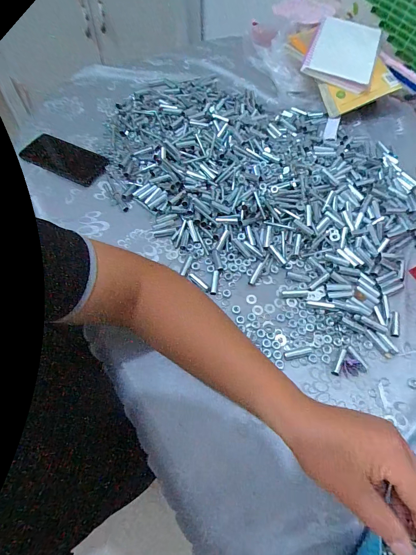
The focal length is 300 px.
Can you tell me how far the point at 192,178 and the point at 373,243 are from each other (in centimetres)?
33.5

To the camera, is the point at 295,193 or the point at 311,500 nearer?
the point at 311,500

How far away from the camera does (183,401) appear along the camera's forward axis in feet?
1.298

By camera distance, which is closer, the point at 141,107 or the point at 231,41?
the point at 141,107

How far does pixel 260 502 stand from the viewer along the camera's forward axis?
34.9cm

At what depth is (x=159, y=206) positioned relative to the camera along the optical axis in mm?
533

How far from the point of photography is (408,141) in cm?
71.4

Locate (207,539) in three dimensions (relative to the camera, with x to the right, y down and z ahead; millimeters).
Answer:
(-1, 289, 334)

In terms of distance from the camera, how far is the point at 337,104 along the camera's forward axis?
2.238ft

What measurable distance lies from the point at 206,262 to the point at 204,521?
0.338 metres

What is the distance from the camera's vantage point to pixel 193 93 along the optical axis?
2.246ft

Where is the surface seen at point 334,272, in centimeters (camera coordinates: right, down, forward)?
(20.2, -0.8, 48.4)

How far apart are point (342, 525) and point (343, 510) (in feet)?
0.046

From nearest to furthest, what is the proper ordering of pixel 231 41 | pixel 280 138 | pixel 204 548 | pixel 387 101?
pixel 204 548, pixel 280 138, pixel 387 101, pixel 231 41

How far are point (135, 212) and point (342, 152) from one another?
16.67 inches

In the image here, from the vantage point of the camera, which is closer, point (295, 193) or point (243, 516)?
point (243, 516)

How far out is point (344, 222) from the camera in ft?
1.722

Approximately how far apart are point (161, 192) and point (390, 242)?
1.348 ft

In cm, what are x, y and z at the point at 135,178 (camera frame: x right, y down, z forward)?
(-13.7, -18.7, 56.9)

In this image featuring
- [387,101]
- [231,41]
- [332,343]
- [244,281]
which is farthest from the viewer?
[231,41]

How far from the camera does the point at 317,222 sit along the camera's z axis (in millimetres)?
519

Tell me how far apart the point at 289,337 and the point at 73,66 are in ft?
2.603

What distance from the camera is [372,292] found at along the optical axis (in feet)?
1.584
